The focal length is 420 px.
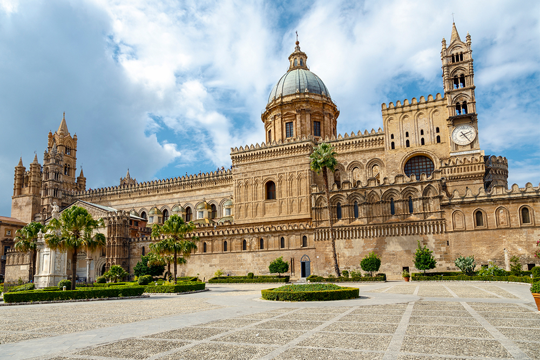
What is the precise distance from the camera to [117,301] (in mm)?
24750

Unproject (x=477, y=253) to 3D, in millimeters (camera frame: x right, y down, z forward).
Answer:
(19256, 6879, 38750)

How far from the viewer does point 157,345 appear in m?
10.2

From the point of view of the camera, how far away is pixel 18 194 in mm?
74938

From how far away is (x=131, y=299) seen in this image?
2650 cm

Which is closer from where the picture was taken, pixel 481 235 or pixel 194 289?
pixel 194 289

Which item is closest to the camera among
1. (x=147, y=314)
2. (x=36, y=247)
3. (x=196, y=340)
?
(x=196, y=340)

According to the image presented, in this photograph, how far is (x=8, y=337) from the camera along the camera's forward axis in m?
12.0

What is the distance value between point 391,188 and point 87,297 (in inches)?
1200

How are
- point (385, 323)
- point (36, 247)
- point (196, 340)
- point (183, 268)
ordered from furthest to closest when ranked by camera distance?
point (183, 268)
point (36, 247)
point (385, 323)
point (196, 340)

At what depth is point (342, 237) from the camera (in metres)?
44.6

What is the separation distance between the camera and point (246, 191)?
55.7m

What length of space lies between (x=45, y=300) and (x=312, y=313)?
60.8ft

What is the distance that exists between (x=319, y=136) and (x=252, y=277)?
79.5 ft

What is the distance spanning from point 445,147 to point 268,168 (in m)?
21.8

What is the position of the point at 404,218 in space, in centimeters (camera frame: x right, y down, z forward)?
(1367, 391, 4247)

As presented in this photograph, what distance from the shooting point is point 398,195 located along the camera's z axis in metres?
43.2

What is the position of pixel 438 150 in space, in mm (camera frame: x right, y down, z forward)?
(19097, -3311, 47312)

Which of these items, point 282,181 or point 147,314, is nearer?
point 147,314

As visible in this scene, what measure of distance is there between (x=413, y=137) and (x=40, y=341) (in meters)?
44.9

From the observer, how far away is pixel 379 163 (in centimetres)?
5062

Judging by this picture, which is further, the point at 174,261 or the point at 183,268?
the point at 183,268

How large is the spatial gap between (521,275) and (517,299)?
1717 centimetres
